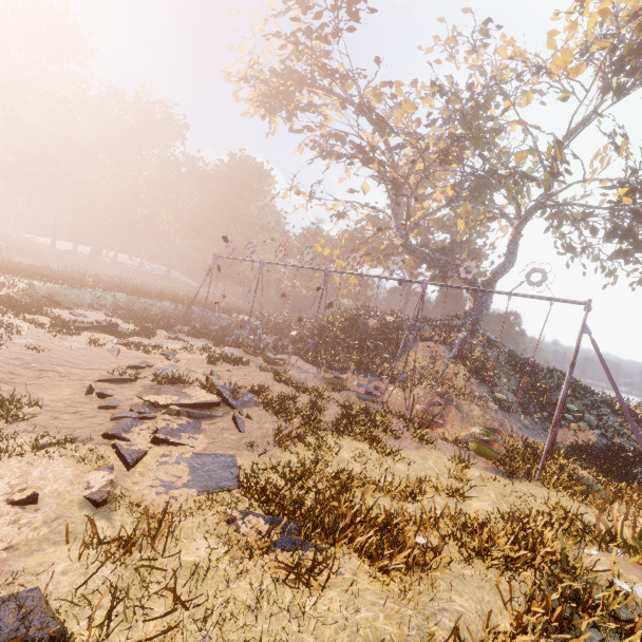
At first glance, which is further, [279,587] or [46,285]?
[46,285]

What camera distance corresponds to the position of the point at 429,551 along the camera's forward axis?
541 cm

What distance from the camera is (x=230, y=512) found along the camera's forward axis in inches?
221

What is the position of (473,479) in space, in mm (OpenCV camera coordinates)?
(4451, 4646, 9745)

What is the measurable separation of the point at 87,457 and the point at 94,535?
233cm

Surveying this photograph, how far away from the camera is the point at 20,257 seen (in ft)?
157

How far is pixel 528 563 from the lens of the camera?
5241 millimetres

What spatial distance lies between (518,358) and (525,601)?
2337 cm

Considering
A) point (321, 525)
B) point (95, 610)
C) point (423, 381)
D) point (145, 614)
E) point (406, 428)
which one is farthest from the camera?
point (423, 381)

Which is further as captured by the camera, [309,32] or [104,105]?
[104,105]

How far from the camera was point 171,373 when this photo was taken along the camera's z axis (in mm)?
13028

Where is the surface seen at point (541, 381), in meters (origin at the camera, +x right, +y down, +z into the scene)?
(14.91, 4.14, 22.75)

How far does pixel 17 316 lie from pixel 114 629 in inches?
671

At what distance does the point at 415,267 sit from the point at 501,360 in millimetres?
16199

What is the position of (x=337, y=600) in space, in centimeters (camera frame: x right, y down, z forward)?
(19, 320, 380)

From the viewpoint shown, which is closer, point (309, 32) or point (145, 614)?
point (145, 614)

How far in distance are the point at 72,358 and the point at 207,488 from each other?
9.15 metres

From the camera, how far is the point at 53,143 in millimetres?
54444

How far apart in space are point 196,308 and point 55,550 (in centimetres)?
3157

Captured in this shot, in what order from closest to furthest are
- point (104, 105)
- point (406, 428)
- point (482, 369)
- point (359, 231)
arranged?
point (406, 428) → point (482, 369) → point (359, 231) → point (104, 105)

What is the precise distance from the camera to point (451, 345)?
2478cm

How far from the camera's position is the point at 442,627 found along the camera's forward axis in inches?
145

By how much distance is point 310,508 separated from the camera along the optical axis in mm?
6298
